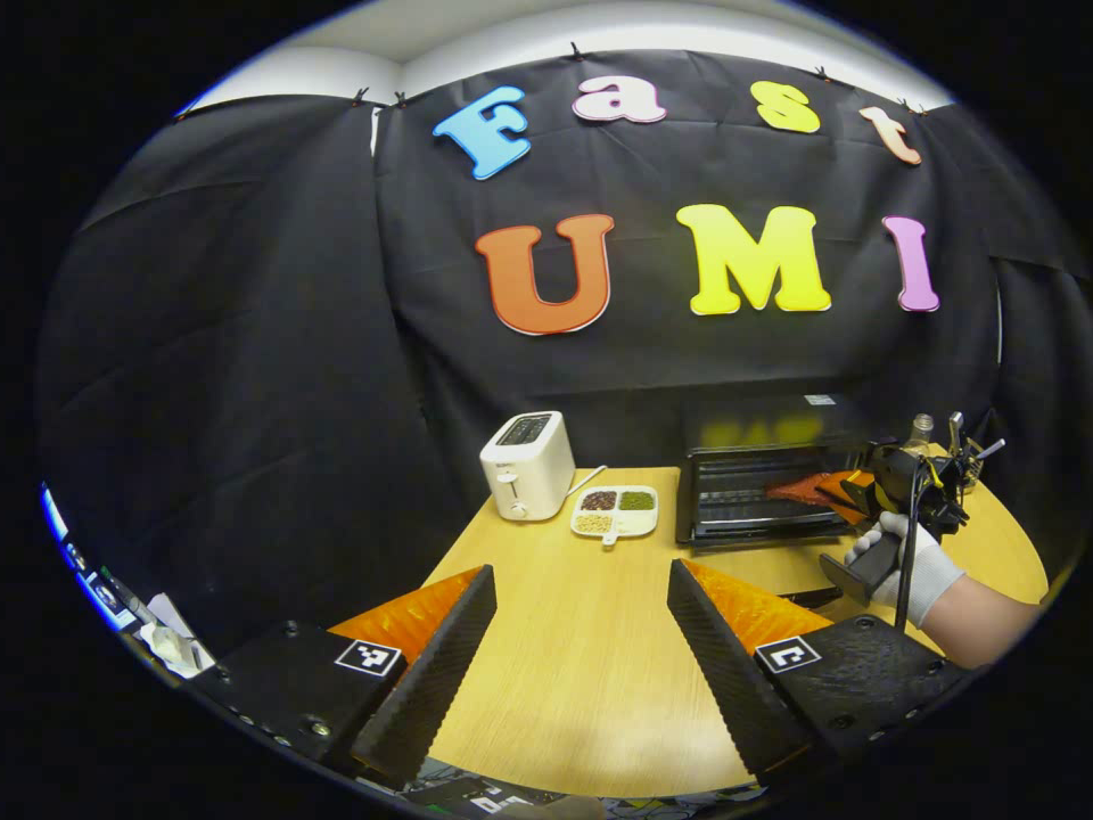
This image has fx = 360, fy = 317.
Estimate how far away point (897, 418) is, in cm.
69.8
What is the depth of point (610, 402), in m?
0.803
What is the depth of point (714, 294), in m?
0.701
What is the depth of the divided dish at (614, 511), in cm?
62.1
